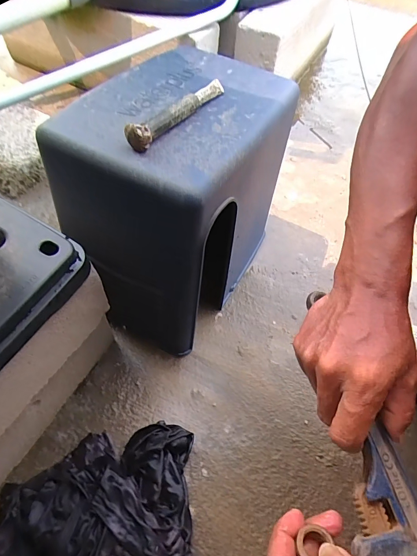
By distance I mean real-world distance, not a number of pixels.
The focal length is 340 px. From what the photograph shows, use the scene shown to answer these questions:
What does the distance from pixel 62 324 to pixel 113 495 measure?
0.19m

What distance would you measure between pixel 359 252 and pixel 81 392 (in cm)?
38.1

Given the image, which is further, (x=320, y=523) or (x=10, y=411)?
(x=10, y=411)

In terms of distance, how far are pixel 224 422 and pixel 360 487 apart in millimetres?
231

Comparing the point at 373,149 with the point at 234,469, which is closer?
the point at 373,149

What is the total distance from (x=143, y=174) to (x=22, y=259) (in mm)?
128

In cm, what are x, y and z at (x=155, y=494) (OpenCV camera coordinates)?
(-5.7, 23.4, 36.0)

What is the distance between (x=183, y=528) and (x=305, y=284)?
1.297 ft

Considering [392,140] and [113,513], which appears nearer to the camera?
[392,140]

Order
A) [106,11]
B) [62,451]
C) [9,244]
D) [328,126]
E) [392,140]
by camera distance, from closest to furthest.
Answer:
[392,140]
[9,244]
[62,451]
[106,11]
[328,126]

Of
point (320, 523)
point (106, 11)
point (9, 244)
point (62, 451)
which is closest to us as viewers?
point (320, 523)

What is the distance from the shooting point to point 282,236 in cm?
64.5

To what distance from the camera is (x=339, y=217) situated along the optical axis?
0.67 metres

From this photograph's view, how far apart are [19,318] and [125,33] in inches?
28.57

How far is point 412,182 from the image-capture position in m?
0.25

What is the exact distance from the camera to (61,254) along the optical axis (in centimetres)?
29.9

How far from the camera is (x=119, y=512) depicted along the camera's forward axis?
13.44 inches

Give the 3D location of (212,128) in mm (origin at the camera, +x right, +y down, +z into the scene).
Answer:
(4, -148, 337)

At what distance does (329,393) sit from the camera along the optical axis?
0.24m

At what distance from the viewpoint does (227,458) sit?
416 millimetres

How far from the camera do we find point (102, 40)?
0.78m

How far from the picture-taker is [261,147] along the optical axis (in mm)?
373

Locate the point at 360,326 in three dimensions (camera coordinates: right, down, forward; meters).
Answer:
(0.106, 0.034, 0.234)
